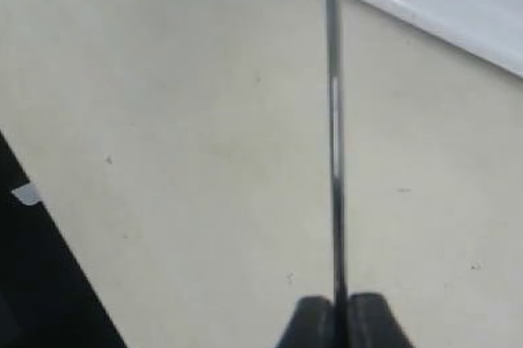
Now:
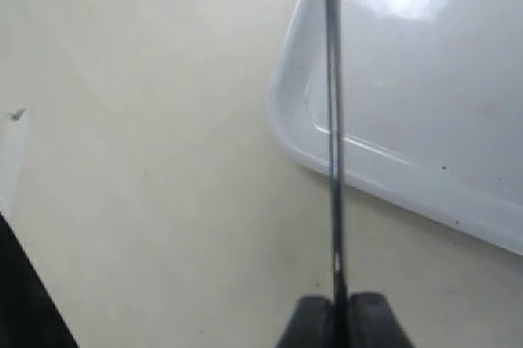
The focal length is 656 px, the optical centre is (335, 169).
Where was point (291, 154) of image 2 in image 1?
out of view
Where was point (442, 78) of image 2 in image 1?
out of view
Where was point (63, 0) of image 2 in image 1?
out of view
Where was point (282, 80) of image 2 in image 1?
out of view
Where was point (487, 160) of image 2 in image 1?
out of view
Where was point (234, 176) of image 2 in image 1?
out of view
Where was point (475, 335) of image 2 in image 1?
[419, 137]
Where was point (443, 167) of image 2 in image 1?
out of view
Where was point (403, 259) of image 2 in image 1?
[353, 55]
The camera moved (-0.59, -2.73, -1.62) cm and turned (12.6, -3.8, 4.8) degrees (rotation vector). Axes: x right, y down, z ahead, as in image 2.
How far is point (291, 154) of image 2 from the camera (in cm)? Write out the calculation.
In image 1: out of view, so can't triangulate
Estimated depth ≈ 30.4 cm
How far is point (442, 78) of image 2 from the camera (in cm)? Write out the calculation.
In image 1: out of view, so can't triangulate
Estimated depth ≈ 28.0 cm
